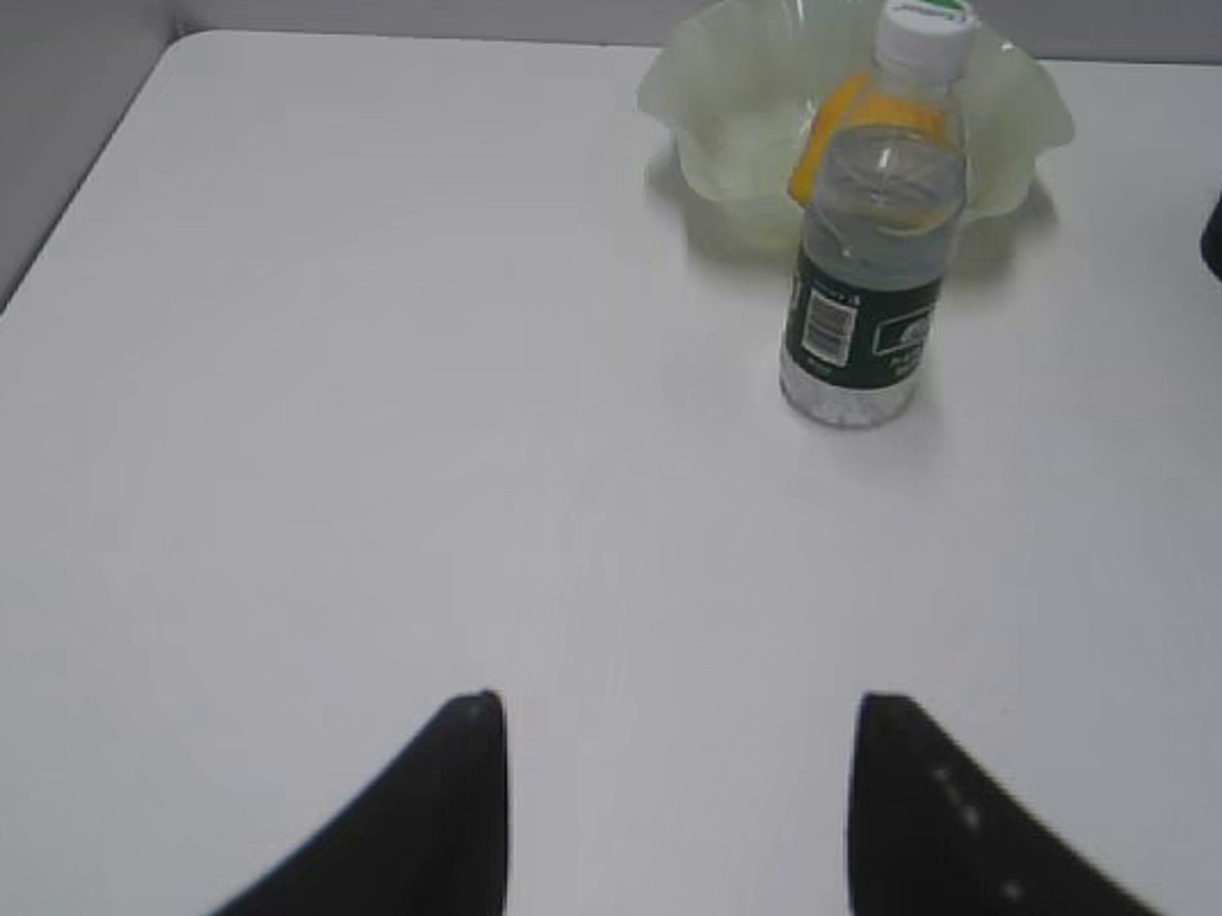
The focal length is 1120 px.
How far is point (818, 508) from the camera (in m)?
0.449
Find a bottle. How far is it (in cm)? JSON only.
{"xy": [887, 204], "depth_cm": 40.1}
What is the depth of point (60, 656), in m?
0.394
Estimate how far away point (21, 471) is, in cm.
45.0
